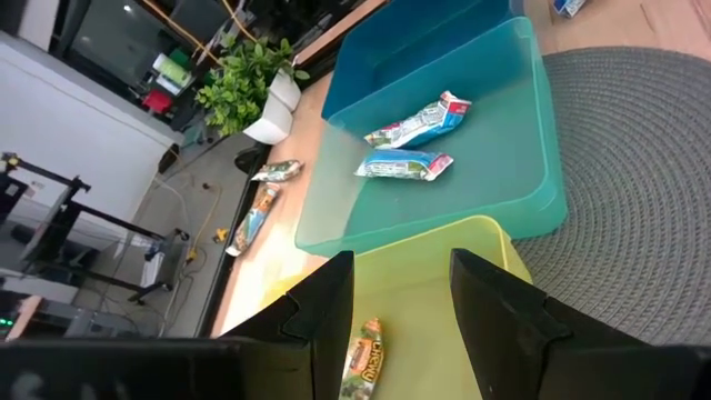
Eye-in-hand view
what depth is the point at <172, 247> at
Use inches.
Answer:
126.4 in from the camera.
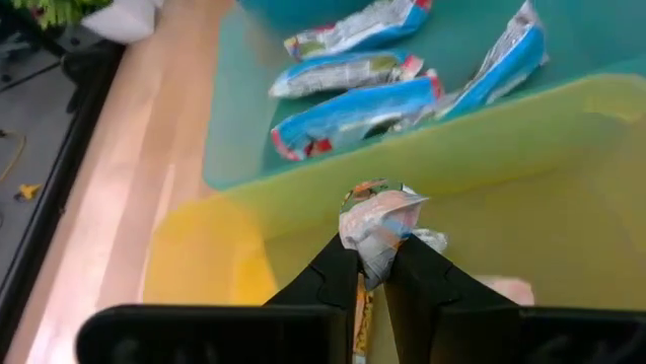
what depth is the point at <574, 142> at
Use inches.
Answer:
6.7 in from the camera.
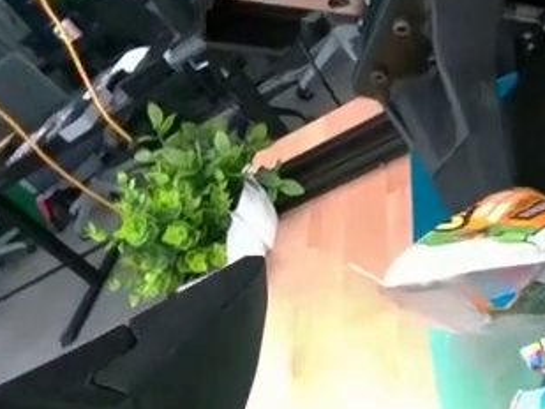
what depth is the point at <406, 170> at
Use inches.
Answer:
22.4 in from the camera.
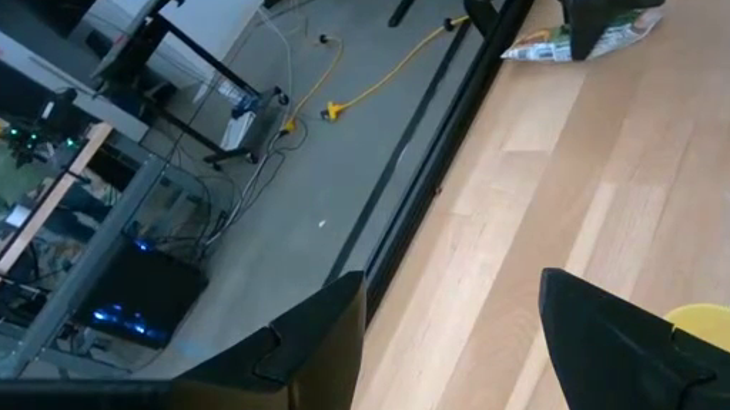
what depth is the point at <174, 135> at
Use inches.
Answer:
153.7 in from the camera.
